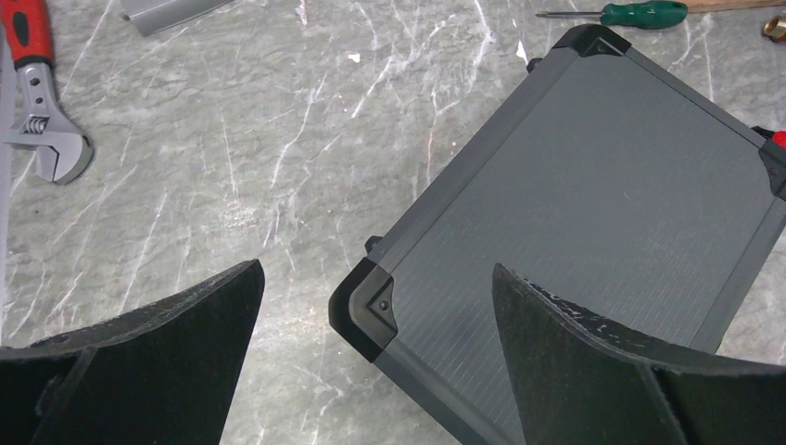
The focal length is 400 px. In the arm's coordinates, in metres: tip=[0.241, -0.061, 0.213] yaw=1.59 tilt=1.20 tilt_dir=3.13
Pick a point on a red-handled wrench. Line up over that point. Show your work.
Red-handled wrench: pixel (42, 132)
Going straight down, the gripper lands at: (367, 303)
Gap right in the picture ≈ -0.292 m
Gap up in the picture ≈ 0.155 m
Picture right, in the arm's axes = (cos(yaw), sin(yaw)) = (cos(1.59), sin(1.59)) = (-0.019, 1.000)
Picture up, in the arm's axes = (-sin(yaw), cos(yaw)) = (-1.000, -0.019)
Move = gap right × picture right + gap up × picture up = -0.292 × (-0.019, 1.000) + 0.155 × (-1.000, -0.019) = (-0.149, -0.295) m
New position = tip + move = (0.241, -0.061) + (-0.149, -0.295) = (0.092, -0.356) m
Distance to move = √((-0.149)² + (-0.295)²) = 0.330 m
Lined up before moving (within 0.02 m)? 0.330 ≥ 0.02, so no
